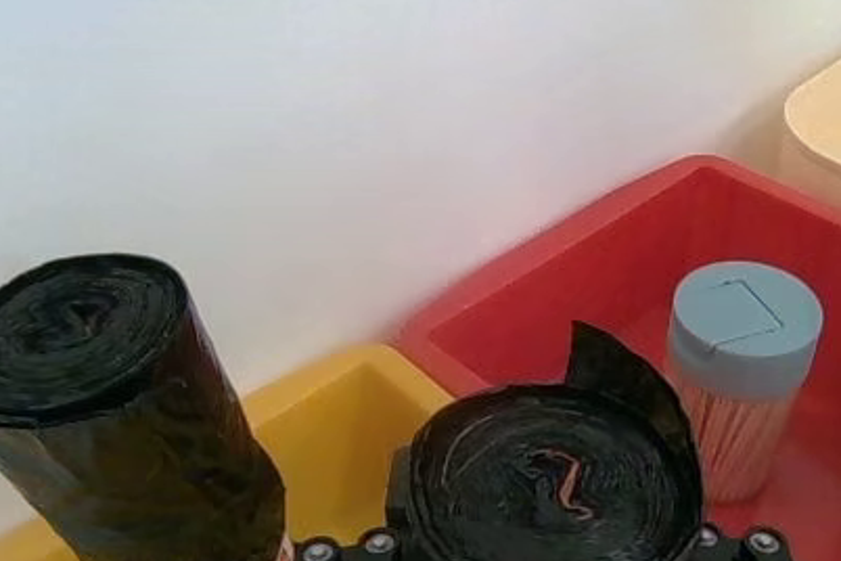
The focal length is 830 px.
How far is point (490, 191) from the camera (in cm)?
30.7
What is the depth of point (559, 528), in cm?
13.9
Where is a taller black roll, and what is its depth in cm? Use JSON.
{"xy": [84, 377], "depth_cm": 14.6}
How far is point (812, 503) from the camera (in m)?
0.32
